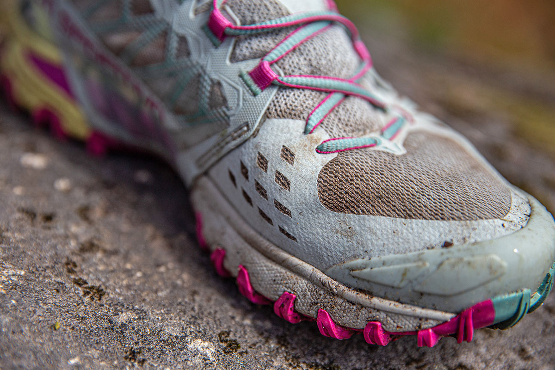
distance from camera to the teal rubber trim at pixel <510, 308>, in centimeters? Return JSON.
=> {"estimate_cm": 18.0}
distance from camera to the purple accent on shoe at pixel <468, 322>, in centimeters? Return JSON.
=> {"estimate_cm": 18.0}
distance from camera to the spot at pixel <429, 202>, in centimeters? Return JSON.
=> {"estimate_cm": 18.9}
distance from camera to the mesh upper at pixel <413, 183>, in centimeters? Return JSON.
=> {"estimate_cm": 19.5}
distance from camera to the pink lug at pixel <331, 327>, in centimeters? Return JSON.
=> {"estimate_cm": 19.2}
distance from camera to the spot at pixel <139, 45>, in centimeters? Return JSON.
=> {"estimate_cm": 23.7}
